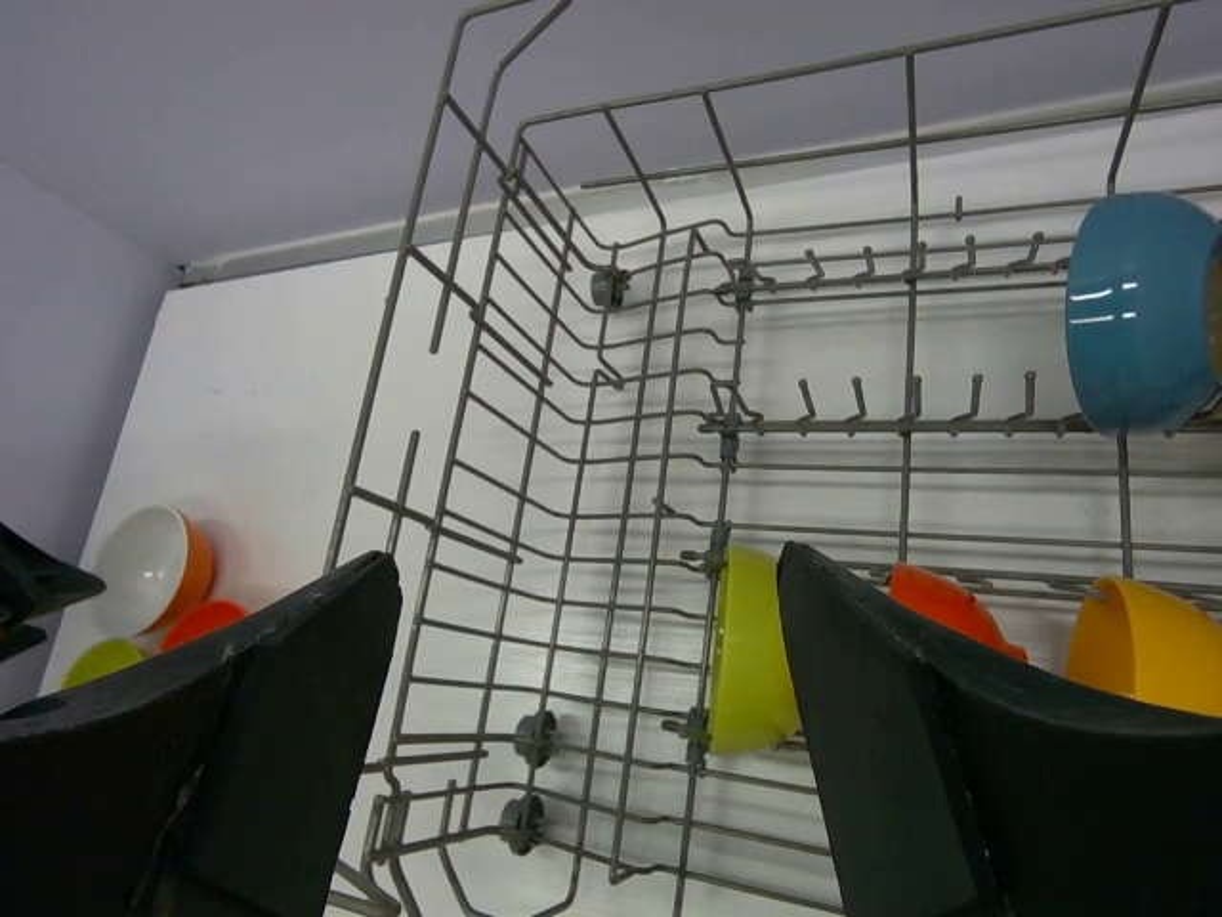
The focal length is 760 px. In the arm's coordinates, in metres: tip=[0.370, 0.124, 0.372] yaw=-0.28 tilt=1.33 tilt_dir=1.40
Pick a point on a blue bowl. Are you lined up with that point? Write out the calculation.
Blue bowl: at (1140, 312)
Going straight down, the gripper lands at: (831, 721)
Error right in the image ≈ 0.160 m
Error up in the image ≈ 0.138 m
Image right, in the arm's axes = (cos(yaw), sin(yaw)) = (cos(-0.28), sin(-0.28)) = (0.961, -0.276)
Image up, in the arm's axes = (-sin(yaw), cos(yaw)) = (0.276, 0.961)
Move = error right × image right + error up × image up = 0.160 × (0.961, -0.276) + 0.138 × (0.276, 0.961) = (0.192, 0.088) m
Goal = tip + move = (0.370, 0.124) + (0.192, 0.088) = (0.562, 0.212) m
Distance to move = √(0.192² + 0.088²) = 0.211 m
Lined up (within 0.02 m)? 0.211 ≥ 0.02, so no
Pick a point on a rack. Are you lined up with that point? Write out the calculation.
Rack: at (575, 497)
Going straight down, the gripper lands at: (831, 721)
Error right in the image ≈ -0.155 m
Error up in the image ≈ 0.156 m
Image right, in the arm's axes = (cos(yaw), sin(yaw)) = (cos(-0.28), sin(-0.28)) = (0.961, -0.276)
Image up, in the arm's axes = (-sin(yaw), cos(yaw)) = (0.276, 0.961)
Move = error right × image right + error up × image up = -0.155 × (0.961, -0.276) + 0.156 × (0.276, 0.961) = (-0.106, 0.193) m
Goal = tip + move = (0.370, 0.124) + (-0.106, 0.193) = (0.264, 0.317) m
Distance to move = √((-0.106)² + 0.193²) = 0.220 m
Lined up (within 0.02 m)? 0.220 ≥ 0.02, so no
